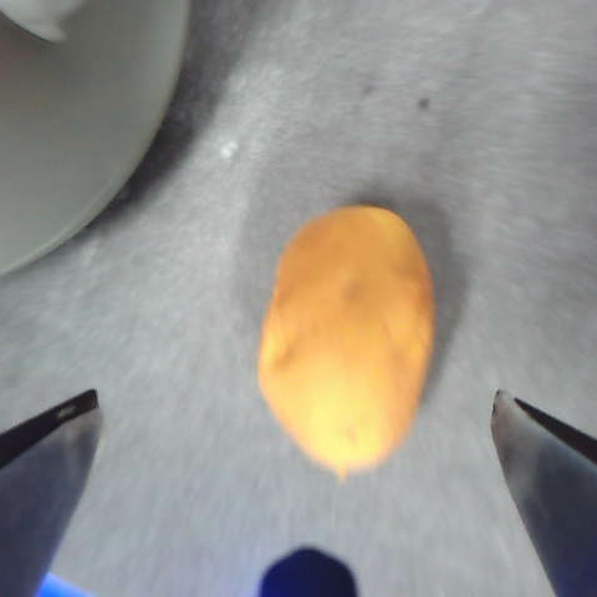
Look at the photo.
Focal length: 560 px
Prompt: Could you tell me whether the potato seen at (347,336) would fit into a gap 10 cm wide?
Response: yep

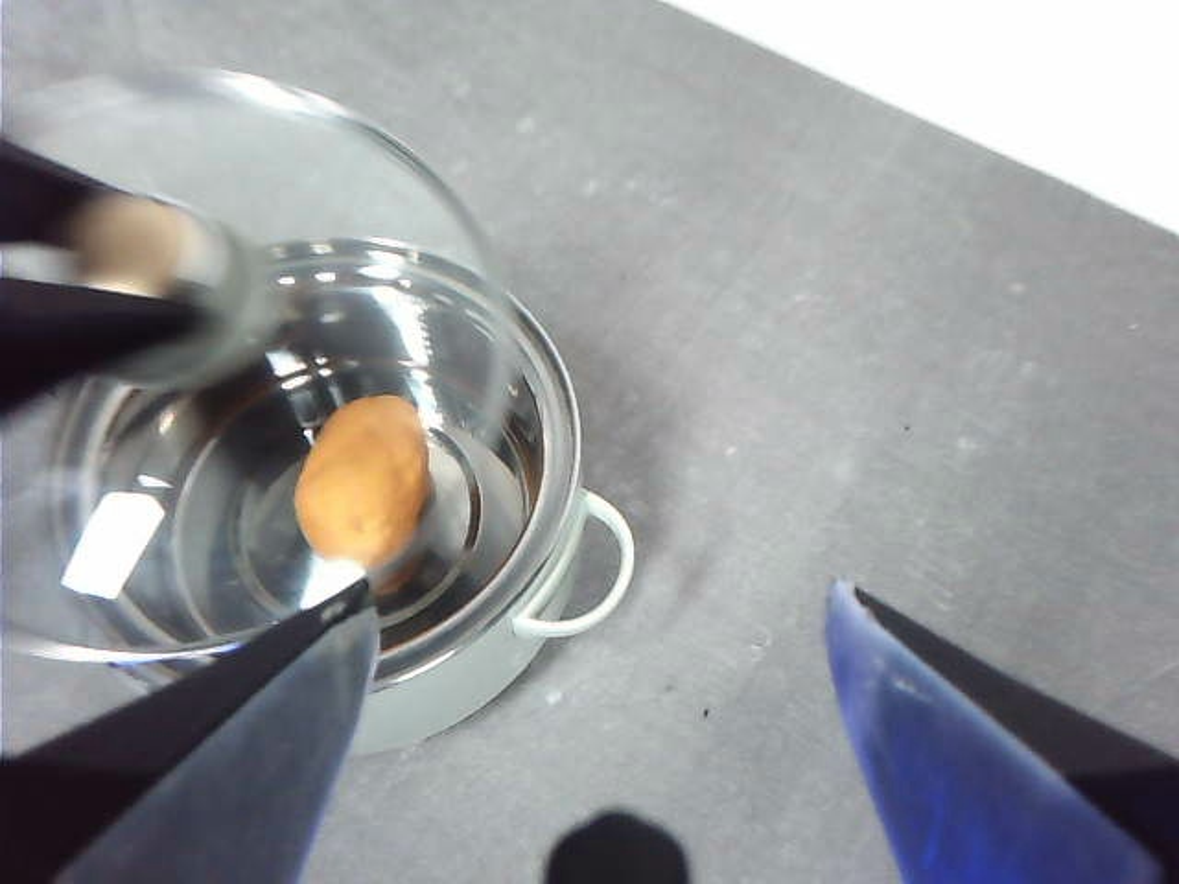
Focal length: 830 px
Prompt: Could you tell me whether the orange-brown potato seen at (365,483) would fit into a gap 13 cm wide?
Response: yep

